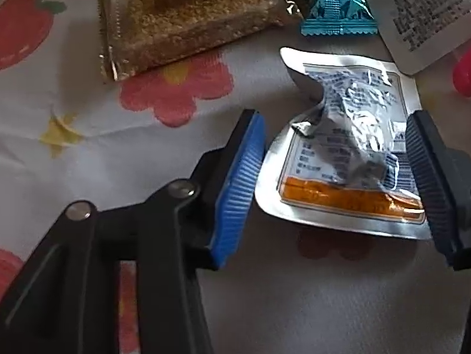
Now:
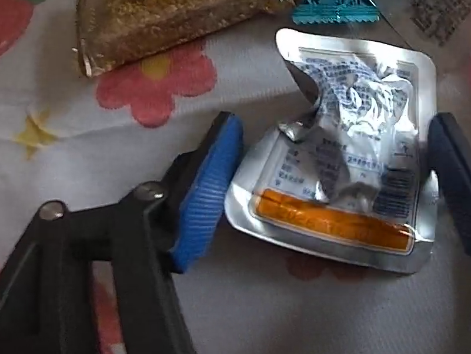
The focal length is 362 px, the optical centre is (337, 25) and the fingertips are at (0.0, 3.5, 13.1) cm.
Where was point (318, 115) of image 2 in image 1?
[324, 112]
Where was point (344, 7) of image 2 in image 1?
[347, 21]
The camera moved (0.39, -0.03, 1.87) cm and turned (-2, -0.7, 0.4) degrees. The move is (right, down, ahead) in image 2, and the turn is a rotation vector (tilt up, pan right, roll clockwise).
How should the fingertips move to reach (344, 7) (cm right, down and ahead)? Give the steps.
In image 1: (347, 21)
Lens distortion: small
With the camera's turn undone = (347, 21) rotated by (2, 0.7, -0.4) degrees = (351, 8)
Disparity in x = 351 − 344 = 7 px, too small to triangulate
Estimated depth ≈ 15.6 cm
Right of the camera = (x − centre x) × depth ÷ focal length = (344 − 337) × 15.6 ÷ 362 = 0.3 cm
Down from the camera = (y − centre y) × depth ÷ focal length = (7 − 25) × 15.6 ÷ 362 = -0.8 cm
From the fingertips = (right, down, depth) − fingertips = (0.3, -0.8, 15.6) − (0.0, 3.5, 13.1) = (0.3, -4.3, 2.5) cm
Between the fingers? no
